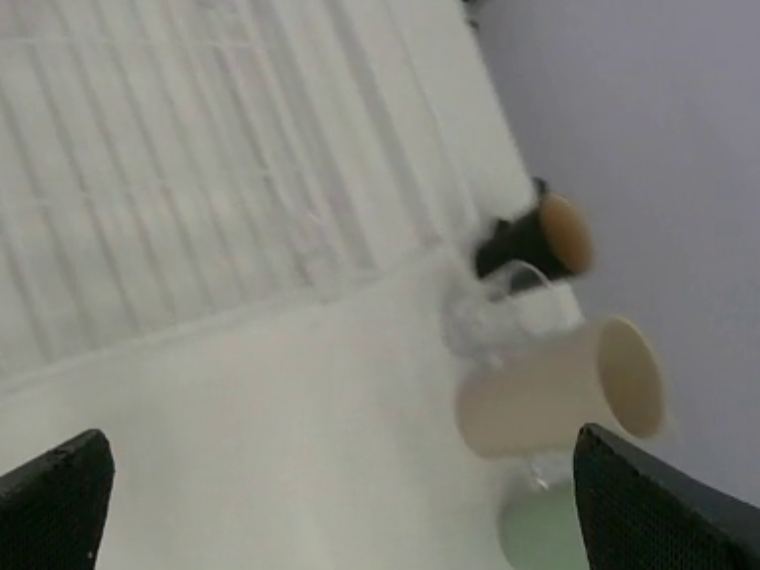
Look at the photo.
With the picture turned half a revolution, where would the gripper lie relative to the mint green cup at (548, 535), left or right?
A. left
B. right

B

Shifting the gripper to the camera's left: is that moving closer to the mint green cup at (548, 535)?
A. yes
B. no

B

